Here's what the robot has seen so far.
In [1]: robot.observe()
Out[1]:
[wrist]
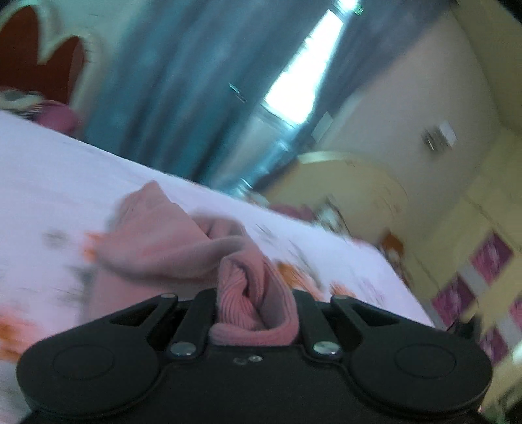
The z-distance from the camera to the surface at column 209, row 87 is 112 centimeters.
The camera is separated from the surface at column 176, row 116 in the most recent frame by 117 centimeters.
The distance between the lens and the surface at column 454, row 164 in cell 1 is 180 centimeters.
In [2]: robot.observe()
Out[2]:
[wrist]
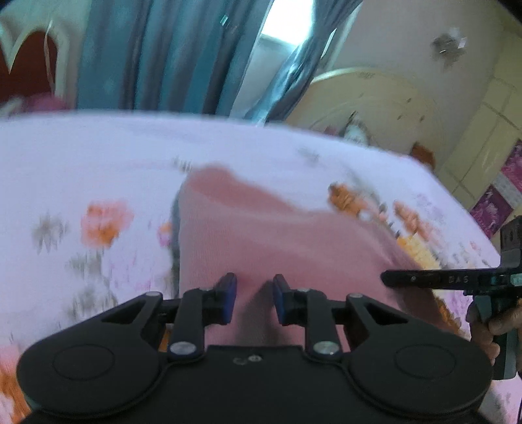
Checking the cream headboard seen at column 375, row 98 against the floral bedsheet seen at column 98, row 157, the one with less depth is the floral bedsheet.
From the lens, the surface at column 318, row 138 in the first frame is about 149 centimeters away.
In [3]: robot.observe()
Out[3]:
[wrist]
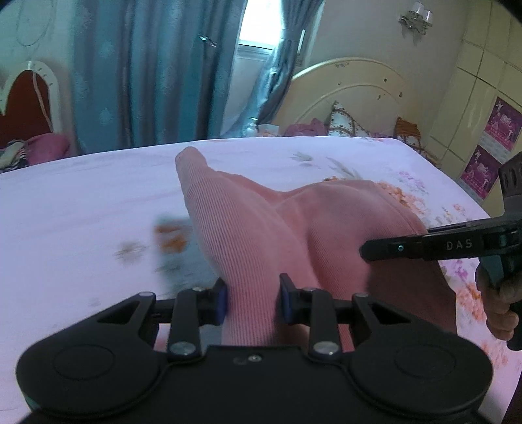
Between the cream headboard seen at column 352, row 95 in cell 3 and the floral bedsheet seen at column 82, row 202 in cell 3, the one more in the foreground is the floral bedsheet.
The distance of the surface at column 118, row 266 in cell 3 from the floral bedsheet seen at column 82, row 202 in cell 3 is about 15 centimeters.
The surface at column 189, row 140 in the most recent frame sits 129 centimeters from the camera.
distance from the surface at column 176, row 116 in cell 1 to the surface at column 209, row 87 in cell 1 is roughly 24 centimeters
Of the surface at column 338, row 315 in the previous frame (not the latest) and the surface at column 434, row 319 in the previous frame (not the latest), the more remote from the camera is the surface at column 434, row 319 in the previous frame (not the latest).
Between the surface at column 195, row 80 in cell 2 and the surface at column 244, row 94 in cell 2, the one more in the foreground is the surface at column 195, row 80 in cell 2.
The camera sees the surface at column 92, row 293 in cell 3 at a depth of 21 centimeters.
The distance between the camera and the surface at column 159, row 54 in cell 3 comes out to 93 centimeters.
